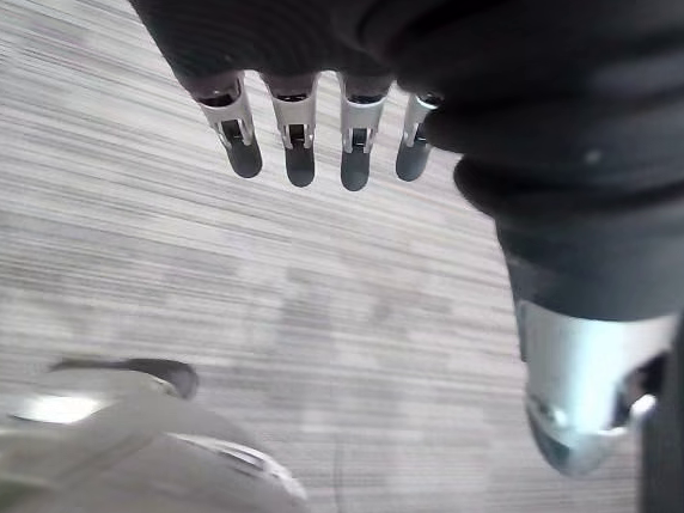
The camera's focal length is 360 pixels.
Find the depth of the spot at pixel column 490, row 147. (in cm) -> I'd estimate 6.4 cm.
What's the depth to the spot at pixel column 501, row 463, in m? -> 0.622 m or so.
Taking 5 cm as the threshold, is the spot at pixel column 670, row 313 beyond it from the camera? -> Yes.
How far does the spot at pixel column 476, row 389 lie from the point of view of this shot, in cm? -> That's 62.5 cm.
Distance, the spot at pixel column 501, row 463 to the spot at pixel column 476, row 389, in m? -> That's roughly 0.137 m.
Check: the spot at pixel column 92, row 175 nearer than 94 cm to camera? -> Yes.
